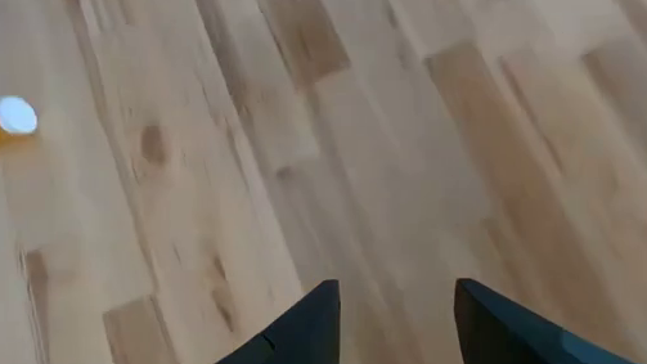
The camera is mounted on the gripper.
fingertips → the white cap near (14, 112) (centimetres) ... 34
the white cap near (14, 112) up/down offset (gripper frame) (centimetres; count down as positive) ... -3
